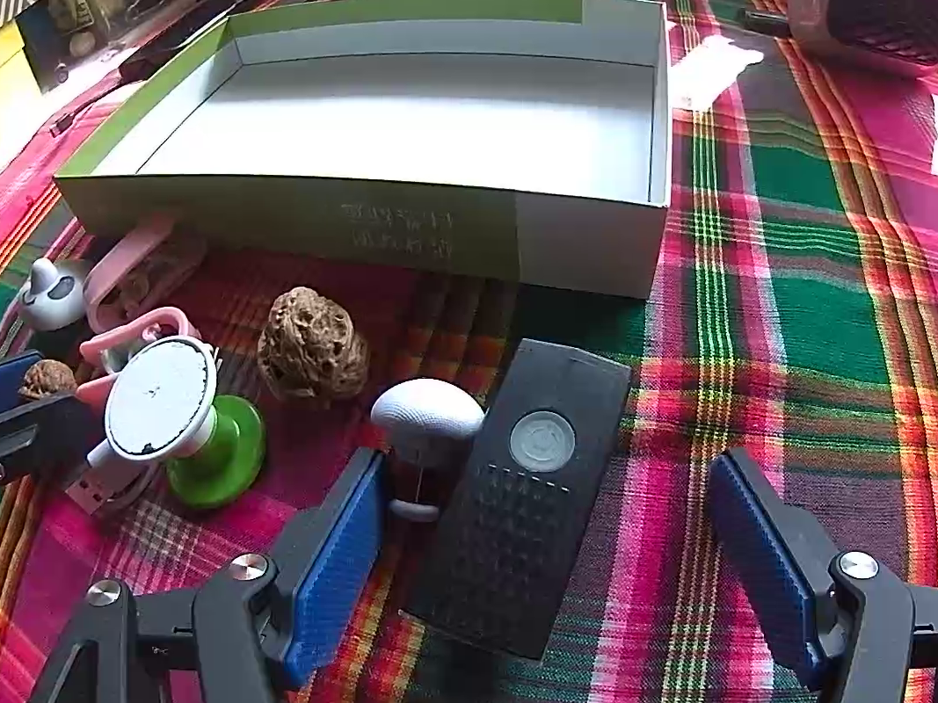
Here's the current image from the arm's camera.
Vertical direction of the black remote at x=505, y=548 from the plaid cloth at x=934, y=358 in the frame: down
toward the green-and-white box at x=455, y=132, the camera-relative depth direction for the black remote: farther
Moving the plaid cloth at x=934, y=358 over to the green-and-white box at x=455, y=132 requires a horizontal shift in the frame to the left.
